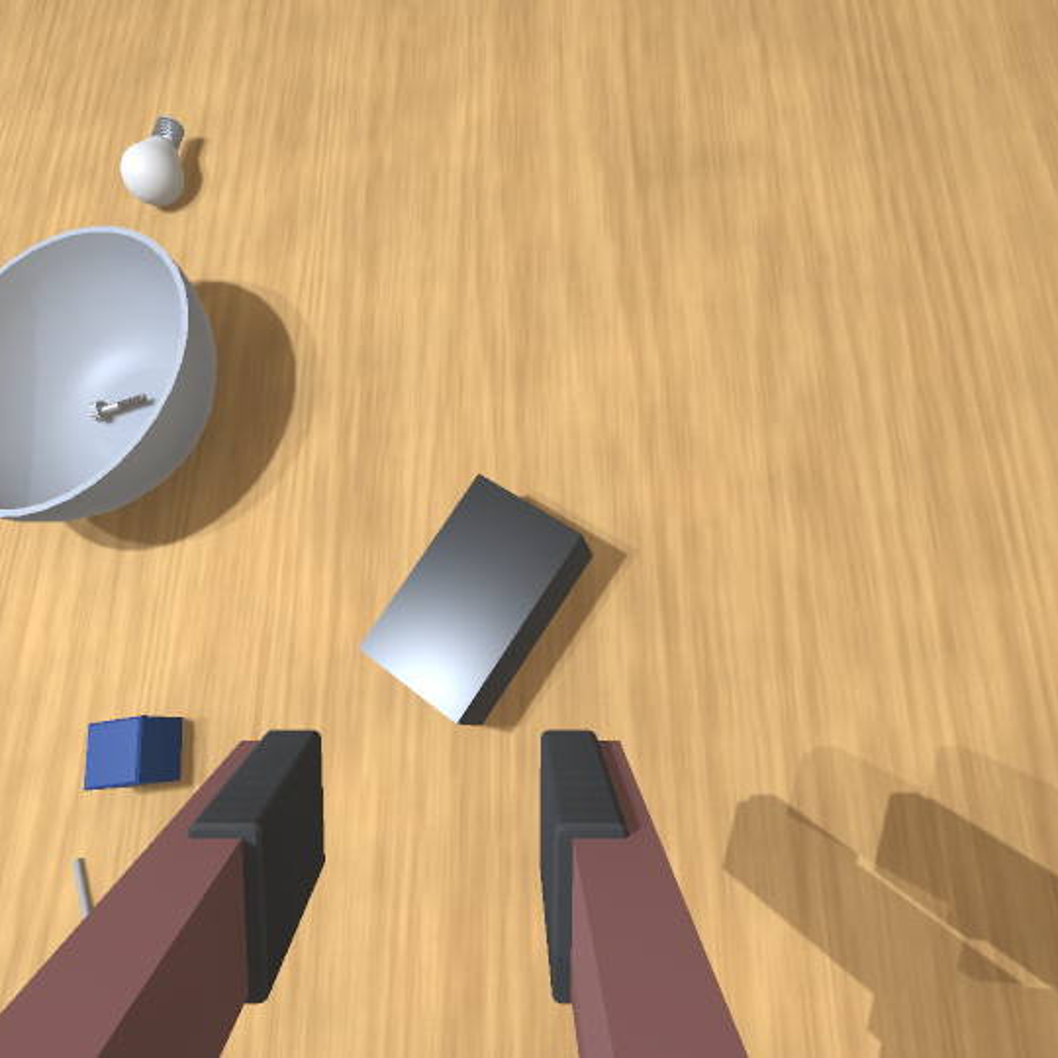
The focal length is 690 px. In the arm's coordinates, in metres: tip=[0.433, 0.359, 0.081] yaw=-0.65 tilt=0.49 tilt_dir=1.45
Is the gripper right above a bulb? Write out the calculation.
Bulb: at (155, 165)
Where the gripper would land: (580, 768)
Gap right in the picture: about -0.204 m
Gap up in the picture: about 0.286 m
Picture right, in the arm's axes = (cos(yaw), sin(yaw)) = (cos(-0.65), sin(-0.65)) = (0.796, -0.605)
Picture up, in the arm's axes = (-sin(yaw), cos(yaw)) = (0.605, 0.796)
Move = gap right * picture right + gap up * picture up = -0.204 * (0.796, -0.605) + 0.286 * (0.605, 0.796) = (0.011, 0.351) m
Target = tip + move = (0.433, 0.359) + (0.011, 0.351) = (0.444, 0.710) m
Distance to move = sqrt(0.011^2 + 0.351^2) = 0.351 m
Lined up (within 0.02 m)? 0.351 >= 0.02, so no
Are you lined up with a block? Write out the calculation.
Block: at (477, 602)
Where the gripper would land: (580, 768)
Gap right in the picture: about -0.030 m
Gap up in the picture: about 0.054 m
Picture right, in the arm's axes = (cos(yaw), sin(yaw)) = (cos(-0.65), sin(-0.65)) = (0.796, -0.605)
Picture up, in the arm's axes = (-sin(yaw), cos(yaw)) = (0.605, 0.796)
Move = gap right * picture right + gap up * picture up = -0.030 * (0.796, -0.605) + 0.054 * (0.605, 0.796) = (0.009, 0.061) m
Target = tip + move = (0.433, 0.359) + (0.009, 0.061) = (0.442, 0.420) m
Distance to move = sqrt(0.009^2 + 0.061^2) = 0.062 m
Lined up (within 0.02 m)? 0.062 >= 0.02, so no
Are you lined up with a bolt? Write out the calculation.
Bolt: at (106, 410)
Where the gripper would land: (580, 768)
Gap right in the picture: about -0.220 m
Gap up in the picture: about 0.158 m
Picture right, in the arm's axes = (cos(yaw), sin(yaw)) = (cos(-0.65), sin(-0.65)) = (0.796, -0.605)
Picture up, in the arm's axes = (-sin(yaw), cos(yaw)) = (0.605, 0.796)
Move = gap right * picture right + gap up * picture up = -0.220 * (0.796, -0.605) + 0.158 * (0.605, 0.796) = (-0.080, 0.259) m
Target = tip + move = (0.433, 0.359) + (-0.080, 0.259) = (0.353, 0.618) m
Distance to move = sqrt((-0.080)^2 + 0.259^2) = 0.271 m
Lined up (within 0.02 m)? 0.271 >= 0.02, so no
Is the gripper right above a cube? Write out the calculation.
Cube: at (134, 753)
Where the gripper would land: (580, 768)
Gap right in the picture: about -0.162 m
Gap up in the picture: about 0.004 m
Picture right, in the arm's axes = (cos(yaw), sin(yaw)) = (cos(-0.65), sin(-0.65)) = (0.796, -0.605)
Picture up, in the arm's axes = (-sin(yaw), cos(yaw)) = (0.605, 0.796)
Move = gap right * picture right + gap up * picture up = -0.162 * (0.796, -0.605) + 0.004 * (0.605, 0.796) = (-0.127, 0.101) m
Target = tip + move = (0.433, 0.359) + (-0.127, 0.101) = (0.306, 0.460) m
Distance to move = sqrt((-0.127)^2 + 0.101^2) = 0.162 m
Lined up (within 0.02 m)? 0.162 >= 0.02, so no
